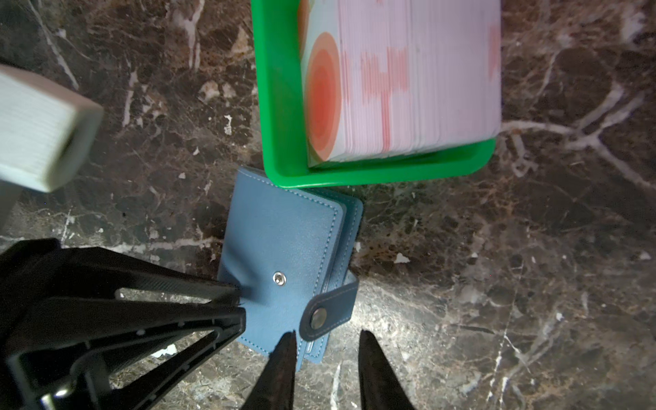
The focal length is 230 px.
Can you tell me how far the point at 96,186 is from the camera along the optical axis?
0.623 feet

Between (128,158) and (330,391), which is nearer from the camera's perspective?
(330,391)

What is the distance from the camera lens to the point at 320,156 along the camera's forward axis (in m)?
0.120

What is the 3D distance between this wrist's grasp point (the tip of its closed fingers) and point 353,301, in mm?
41

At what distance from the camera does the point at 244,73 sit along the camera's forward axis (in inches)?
5.96

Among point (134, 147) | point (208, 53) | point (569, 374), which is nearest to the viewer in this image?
point (569, 374)

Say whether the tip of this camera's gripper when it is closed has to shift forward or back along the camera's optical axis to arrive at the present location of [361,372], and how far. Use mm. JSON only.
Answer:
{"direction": "back", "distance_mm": 18}

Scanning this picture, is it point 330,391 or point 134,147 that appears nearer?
point 330,391

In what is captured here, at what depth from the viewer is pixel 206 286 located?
0.428 feet

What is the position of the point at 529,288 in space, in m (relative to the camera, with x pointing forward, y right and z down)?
(0.124, 0.111, 0.039)

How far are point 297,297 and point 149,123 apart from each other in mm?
162

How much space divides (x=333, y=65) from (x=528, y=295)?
149 mm

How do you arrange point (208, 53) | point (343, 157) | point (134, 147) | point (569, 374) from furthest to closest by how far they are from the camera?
1. point (134, 147)
2. point (208, 53)
3. point (569, 374)
4. point (343, 157)

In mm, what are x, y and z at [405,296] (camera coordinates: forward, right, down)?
(139, 49, 48)

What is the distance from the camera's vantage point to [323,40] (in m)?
0.102

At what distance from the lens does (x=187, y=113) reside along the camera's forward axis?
16.4 cm

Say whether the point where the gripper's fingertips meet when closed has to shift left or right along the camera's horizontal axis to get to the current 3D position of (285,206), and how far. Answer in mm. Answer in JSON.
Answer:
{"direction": "left", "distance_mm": 23}

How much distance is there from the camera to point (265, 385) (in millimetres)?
65

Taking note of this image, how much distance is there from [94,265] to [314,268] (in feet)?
0.346

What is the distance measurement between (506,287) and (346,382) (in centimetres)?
11.2

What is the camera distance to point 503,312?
0.128 meters

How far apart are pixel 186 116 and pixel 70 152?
0.307 ft

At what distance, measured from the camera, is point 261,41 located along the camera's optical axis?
10.5cm

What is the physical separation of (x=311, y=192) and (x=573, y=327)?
0.155 meters

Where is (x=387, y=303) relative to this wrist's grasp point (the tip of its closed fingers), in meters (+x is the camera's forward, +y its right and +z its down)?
(0.047, 0.038, 0.002)

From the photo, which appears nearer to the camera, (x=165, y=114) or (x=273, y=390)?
(x=273, y=390)

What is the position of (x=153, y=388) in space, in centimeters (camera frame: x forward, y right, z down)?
(9.9, -7.4, 7.1)
